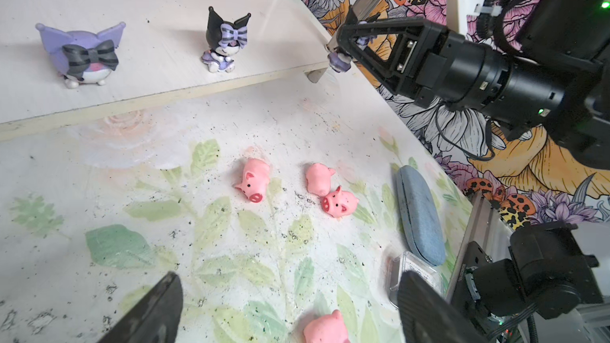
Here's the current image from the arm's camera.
In the left-right direction, the lavender-hooded figurine @ (226, 36) is displaced from the claw by 60 mm left.
Before approaching the pig @ (327, 342), the arm must first move 32 mm right and 165 mm down.
Along where the gripper points, the separation between its tips and the lavender-hooded figurine @ (226, 36) is 210 mm.
